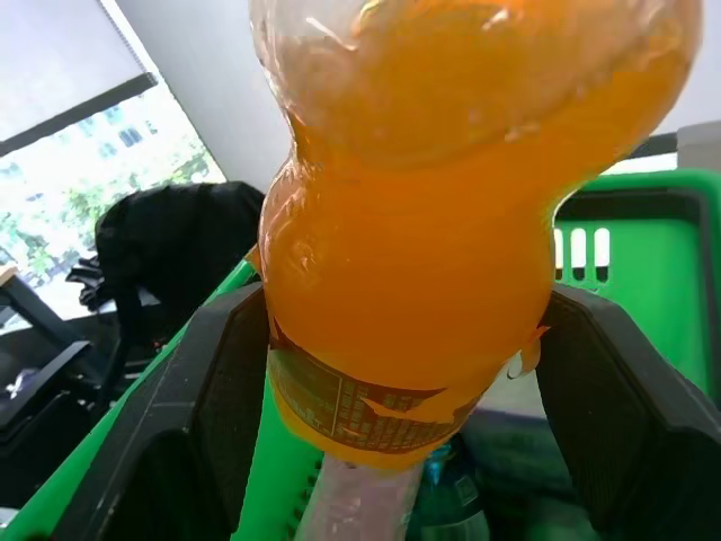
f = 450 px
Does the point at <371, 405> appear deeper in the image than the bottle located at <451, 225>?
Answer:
yes
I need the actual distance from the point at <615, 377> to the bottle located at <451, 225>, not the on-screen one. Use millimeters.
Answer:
35
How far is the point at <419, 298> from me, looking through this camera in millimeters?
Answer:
72
